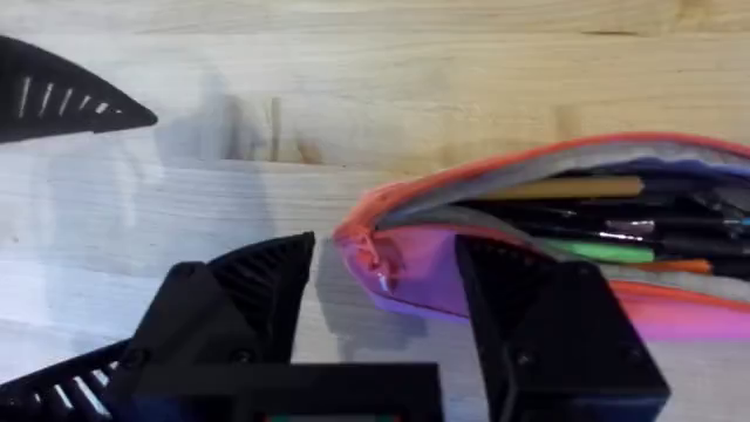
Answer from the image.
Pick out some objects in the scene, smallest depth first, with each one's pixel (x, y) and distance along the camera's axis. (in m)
1. orange pen: [710, 266], 0.200 m
2. black pen: [635, 226], 0.208 m
3. yellow pencil: [618, 185], 0.212 m
4. green pen: [590, 250], 0.213 m

